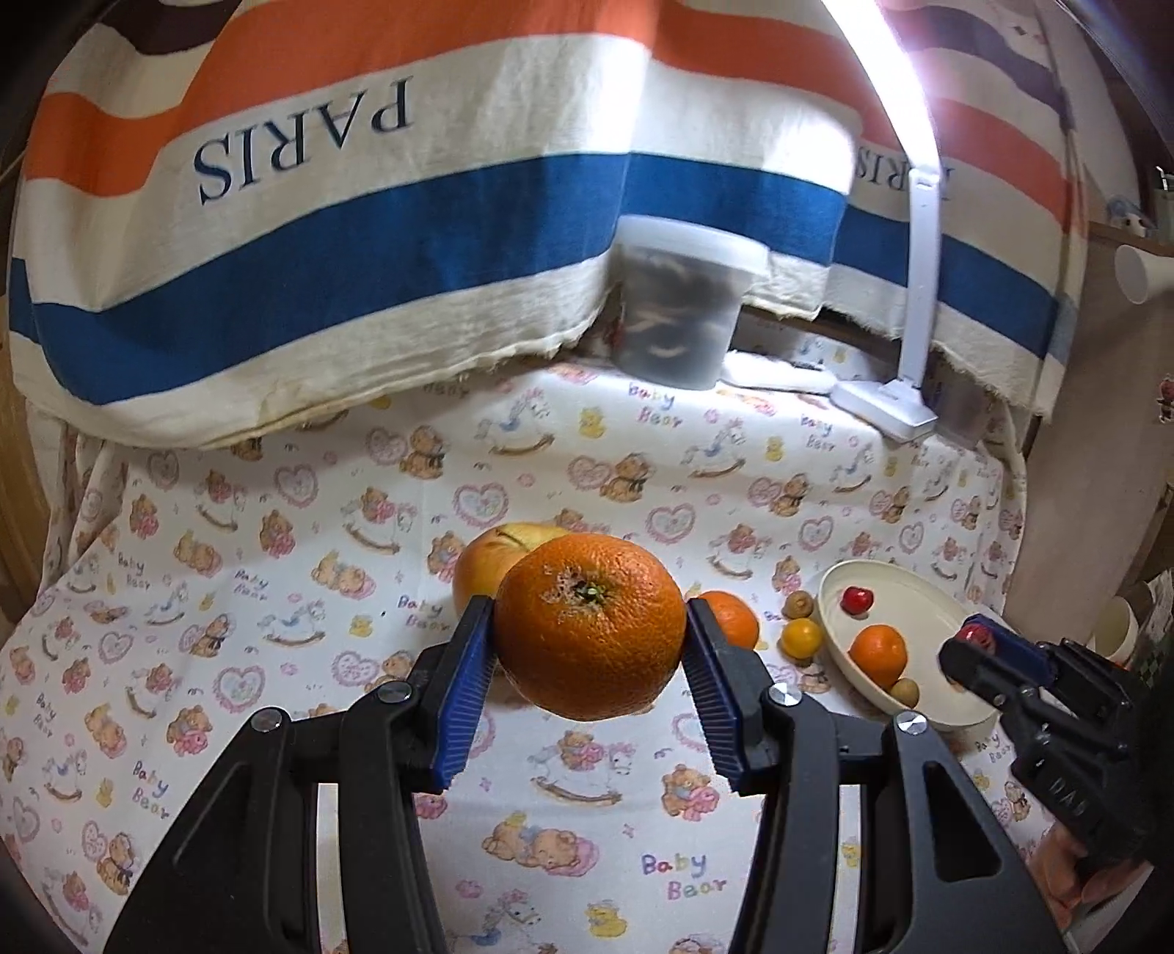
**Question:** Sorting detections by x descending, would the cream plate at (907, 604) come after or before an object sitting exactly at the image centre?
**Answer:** before

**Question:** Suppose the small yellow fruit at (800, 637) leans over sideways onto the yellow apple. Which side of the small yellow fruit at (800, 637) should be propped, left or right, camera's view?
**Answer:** left

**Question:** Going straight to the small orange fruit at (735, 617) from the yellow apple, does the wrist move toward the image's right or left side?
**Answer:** right

